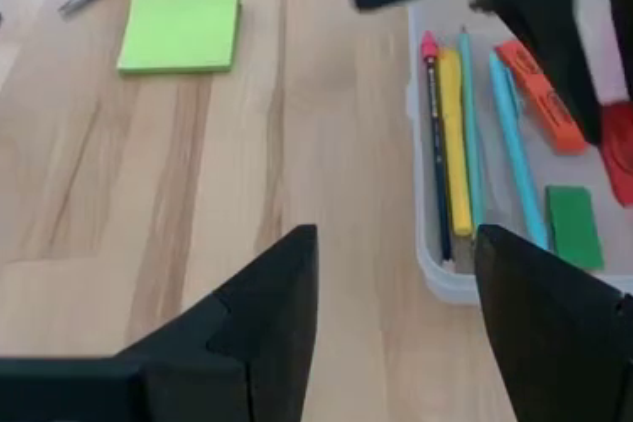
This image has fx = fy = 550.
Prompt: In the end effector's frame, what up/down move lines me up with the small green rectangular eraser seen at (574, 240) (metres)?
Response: 0.080 m down

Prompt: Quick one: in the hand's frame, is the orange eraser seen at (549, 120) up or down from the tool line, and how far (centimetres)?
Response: 3.9 cm down

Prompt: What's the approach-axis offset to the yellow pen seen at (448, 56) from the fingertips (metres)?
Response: 0.251 m

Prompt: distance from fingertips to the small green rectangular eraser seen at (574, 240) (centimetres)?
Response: 19.0 cm

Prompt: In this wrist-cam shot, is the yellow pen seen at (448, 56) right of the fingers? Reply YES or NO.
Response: YES

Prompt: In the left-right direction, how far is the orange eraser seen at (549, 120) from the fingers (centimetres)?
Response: 10.8 cm to the right

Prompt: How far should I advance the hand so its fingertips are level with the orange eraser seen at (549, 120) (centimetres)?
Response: 20.3 cm

